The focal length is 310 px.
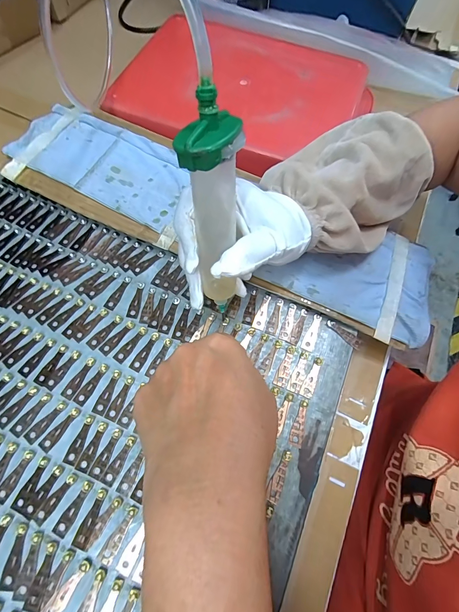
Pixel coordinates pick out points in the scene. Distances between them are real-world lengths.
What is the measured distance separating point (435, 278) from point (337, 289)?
45.82 inches

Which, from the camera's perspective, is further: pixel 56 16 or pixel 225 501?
pixel 56 16

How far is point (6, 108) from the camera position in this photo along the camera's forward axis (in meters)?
0.395

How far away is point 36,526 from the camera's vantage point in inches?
8.00

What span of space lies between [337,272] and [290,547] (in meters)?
0.214

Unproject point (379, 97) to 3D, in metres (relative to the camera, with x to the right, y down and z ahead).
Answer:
(0.215, -0.298, 0.440)

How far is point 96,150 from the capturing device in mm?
316

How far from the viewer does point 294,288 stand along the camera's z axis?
27.2 centimetres

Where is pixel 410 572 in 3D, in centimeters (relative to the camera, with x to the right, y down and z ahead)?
(11.3, 16.5, 19.1)

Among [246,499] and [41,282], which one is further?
[41,282]

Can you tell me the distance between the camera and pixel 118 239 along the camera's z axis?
297 millimetres

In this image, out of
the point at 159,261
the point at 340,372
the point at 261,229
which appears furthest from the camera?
the point at 159,261

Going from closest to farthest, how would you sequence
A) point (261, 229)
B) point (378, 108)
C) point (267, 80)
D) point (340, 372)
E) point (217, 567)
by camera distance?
point (217, 567) < point (261, 229) < point (340, 372) < point (267, 80) < point (378, 108)

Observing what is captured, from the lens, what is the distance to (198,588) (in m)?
0.101

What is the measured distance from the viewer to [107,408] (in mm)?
236

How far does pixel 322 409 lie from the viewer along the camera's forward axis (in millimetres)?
240

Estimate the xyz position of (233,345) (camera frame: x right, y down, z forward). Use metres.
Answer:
(0.002, 0.023, 0.175)

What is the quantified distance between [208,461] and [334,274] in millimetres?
209

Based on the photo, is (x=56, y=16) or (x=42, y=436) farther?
(x=56, y=16)

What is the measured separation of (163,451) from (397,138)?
0.288 metres

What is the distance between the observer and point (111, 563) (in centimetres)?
19.8

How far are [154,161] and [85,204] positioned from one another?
0.278 feet

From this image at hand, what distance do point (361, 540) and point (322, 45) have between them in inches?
22.34
